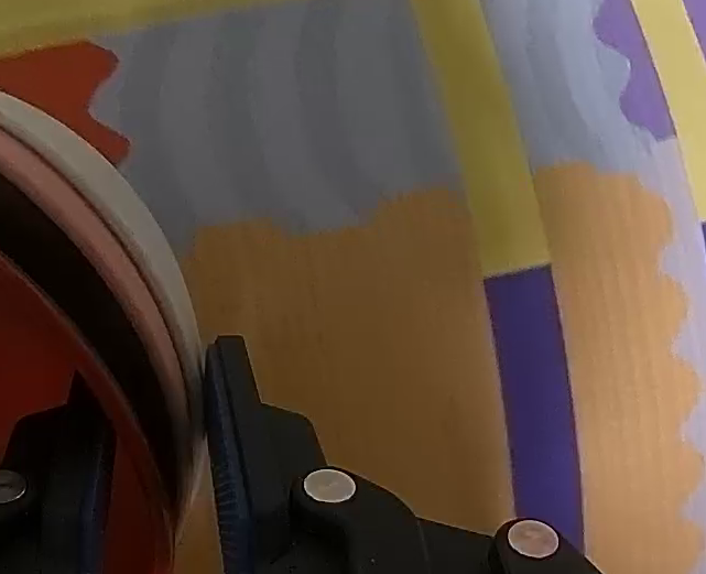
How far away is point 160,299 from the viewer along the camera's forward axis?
0.098 m

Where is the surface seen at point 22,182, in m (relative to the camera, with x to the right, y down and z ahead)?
(-0.044, -0.014, 0.083)

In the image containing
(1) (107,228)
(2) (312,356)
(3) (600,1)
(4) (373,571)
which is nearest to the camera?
(4) (373,571)

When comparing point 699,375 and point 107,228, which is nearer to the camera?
point 107,228

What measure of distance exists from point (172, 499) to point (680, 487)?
0.600ft

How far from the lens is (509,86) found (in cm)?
21.0

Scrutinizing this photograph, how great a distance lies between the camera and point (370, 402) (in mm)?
197

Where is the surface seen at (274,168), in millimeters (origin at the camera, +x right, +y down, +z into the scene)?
(-23, -35, 198)

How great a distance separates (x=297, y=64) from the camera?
0.660ft

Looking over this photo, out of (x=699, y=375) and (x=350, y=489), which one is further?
(x=699, y=375)

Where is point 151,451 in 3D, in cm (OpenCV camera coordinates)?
(-2.8, 2.5, 9.5)

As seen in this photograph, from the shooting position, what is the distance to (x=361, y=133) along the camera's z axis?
202 millimetres

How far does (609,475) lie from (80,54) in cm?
21.7

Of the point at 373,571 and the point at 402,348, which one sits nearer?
the point at 373,571

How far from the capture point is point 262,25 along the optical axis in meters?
0.201

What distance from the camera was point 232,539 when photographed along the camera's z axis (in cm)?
8.2

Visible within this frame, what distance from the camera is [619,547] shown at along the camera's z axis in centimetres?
20.5

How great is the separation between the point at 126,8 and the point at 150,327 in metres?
0.146

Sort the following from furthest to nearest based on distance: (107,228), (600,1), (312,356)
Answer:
1. (600,1)
2. (312,356)
3. (107,228)

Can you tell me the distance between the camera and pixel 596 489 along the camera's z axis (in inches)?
8.06

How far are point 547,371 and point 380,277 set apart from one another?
6.1 centimetres

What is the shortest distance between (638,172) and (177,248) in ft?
0.498
